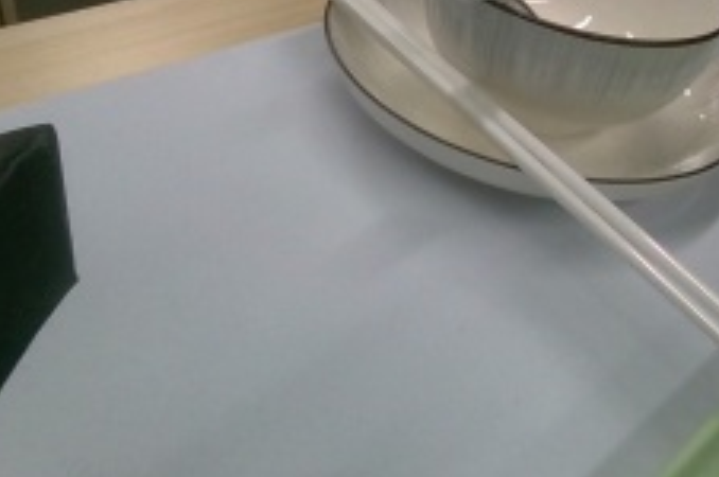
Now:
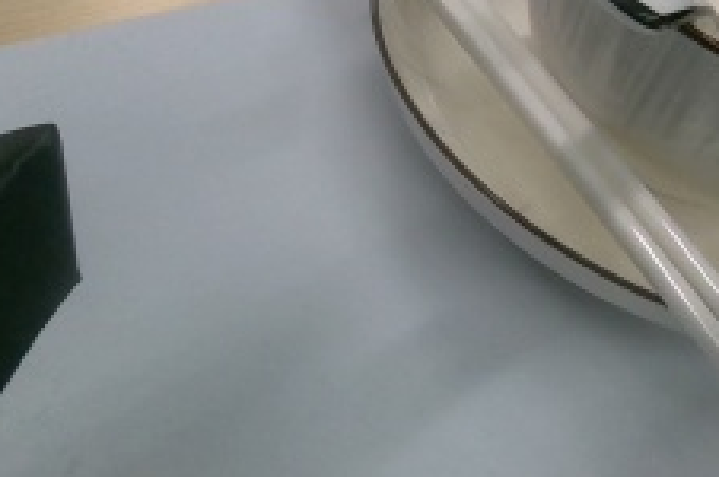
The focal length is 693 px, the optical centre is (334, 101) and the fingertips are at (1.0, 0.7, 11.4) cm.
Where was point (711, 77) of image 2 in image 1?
[519, 31]
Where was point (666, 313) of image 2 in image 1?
[524, 177]
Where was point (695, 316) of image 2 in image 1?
[536, 172]
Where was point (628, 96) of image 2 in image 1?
[483, 57]
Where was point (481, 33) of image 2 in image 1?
[397, 39]
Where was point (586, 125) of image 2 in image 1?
[466, 81]
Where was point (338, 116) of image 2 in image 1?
[313, 111]
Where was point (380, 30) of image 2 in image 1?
[337, 55]
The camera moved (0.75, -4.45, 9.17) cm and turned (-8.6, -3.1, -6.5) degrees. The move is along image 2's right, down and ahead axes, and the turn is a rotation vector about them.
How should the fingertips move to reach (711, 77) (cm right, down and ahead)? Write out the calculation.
Same point in image 1: (519, 31)
Lens distortion: small
Corrected for the turn = (519, 31) rotated by (8.6, 3.1, 6.5) degrees = (578, -54)
Disparity in x = 578 - 711 = -133 px
Pixels from centre = 578 - 334 = 244 px
Depth = (focal length × move right - pixels from centre × move ahead) / disparity = (693 × 0.75 - 244 × 9.17) / (-133) = (519.75 - 2237.48) / (-133) = -1717.73 / (-133) = 12.9 cm
Right of the camera = (x - centre x) × depth / focal length = (711 - 334) × 12.9 / 693 = 7.0 cm
Down from the camera = (y - centre y) × depth / focal length = (77 - 101) × 12.9 / 693 = -0.4 cm
Offset = (right, down, depth) - fingertips = (7.0, -0.4, 12.9) - (1.0, 0.7, 11.4) = (6.0, -1.1, 1.5) cm
If I closed now, would that point be between the fingertips? no
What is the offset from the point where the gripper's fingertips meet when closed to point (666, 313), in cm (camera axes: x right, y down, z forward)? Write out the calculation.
Same point in image 1: (524, 177)
Lens distortion: small
Corrected for the turn = (524, 177) rotated by (8.6, 3.1, 6.5) degrees = (559, 97)
Disparity in y = 97 - 313 = -216 px
Pixels from centre = 97 - 101 = -4 px
Depth = (focal length × move down - pixels from centre × move ahead) / disparity = (693 × (-4.45) - (-4) × 9.17) / (-216) = (-3083.85 - (-36.68)) / (-216) = -3047.17 / (-216) = 14.1 cm
Right of the camera = (x - centre x) × depth / focal length = (666 - 334) × 14.1 / 693 = 6.8 cm
Down from the camera = (y - centre y) × depth / focal length = (313 - 101) × 14.1 / 693 = 4.3 cm
Offset = (right, down, depth) - fingertips = (6.8, 4.3, 14.1) - (1.0, 0.7, 11.4) = (5.8, 3.6, 2.7) cm
If I closed now, would that point be between the fingertips? no
